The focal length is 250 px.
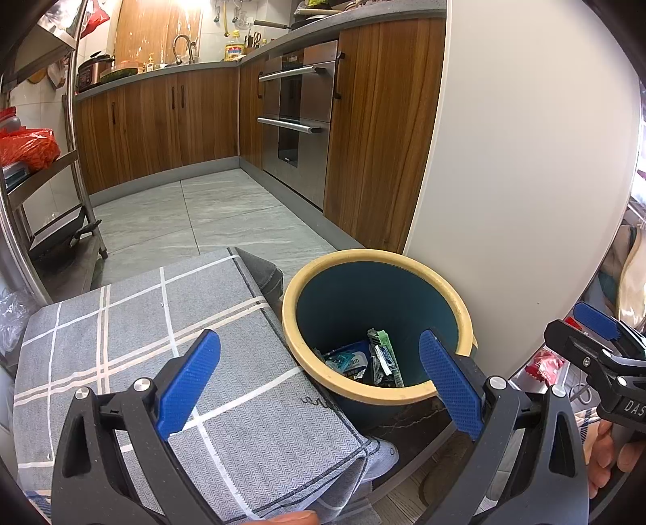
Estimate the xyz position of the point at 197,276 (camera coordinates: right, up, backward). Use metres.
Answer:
(-0.204, -0.018, -0.379)

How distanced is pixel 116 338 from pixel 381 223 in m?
0.630

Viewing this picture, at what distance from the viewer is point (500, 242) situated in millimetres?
283

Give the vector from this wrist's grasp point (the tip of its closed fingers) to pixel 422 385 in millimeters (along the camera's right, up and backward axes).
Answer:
(106, -90, -90)

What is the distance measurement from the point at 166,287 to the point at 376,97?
0.612m

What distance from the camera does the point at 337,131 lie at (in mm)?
663

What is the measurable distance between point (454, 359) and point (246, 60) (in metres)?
1.579

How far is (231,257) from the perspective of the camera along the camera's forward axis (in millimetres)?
421

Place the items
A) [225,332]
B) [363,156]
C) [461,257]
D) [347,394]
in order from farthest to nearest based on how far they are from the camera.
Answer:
[363,156]
[461,257]
[225,332]
[347,394]

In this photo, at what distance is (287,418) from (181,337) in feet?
0.573

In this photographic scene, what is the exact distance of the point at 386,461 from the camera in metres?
0.235

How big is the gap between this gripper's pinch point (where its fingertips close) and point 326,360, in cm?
36.7

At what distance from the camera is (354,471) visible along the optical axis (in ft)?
0.625

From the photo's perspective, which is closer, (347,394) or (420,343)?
(420,343)

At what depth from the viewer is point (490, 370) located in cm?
33.2

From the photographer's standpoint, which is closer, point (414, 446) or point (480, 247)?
point (480, 247)

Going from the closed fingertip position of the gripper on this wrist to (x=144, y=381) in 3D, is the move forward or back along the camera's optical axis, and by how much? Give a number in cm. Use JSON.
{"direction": "back", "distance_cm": 6.8}

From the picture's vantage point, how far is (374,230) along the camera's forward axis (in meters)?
0.665

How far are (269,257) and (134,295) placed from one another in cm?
52.3

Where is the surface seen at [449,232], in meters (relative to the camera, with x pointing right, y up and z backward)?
(0.207, 0.053, -0.358)

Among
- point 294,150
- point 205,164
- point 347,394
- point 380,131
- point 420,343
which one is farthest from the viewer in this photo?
point 205,164

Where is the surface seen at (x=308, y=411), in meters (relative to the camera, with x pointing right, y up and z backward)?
(-0.012, -0.151, -0.224)

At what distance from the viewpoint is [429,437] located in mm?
377

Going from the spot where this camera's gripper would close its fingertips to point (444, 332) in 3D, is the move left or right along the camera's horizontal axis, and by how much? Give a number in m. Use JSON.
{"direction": "right", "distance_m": 0.190}

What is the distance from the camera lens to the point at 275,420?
21.5 centimetres

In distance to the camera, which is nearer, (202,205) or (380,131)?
(380,131)

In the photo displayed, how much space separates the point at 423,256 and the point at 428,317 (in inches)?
4.28
